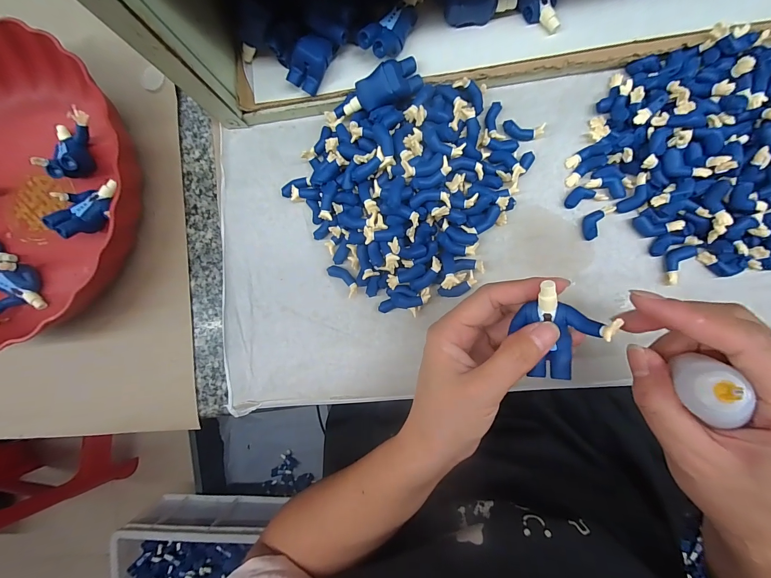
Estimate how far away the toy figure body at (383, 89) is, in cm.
23.2
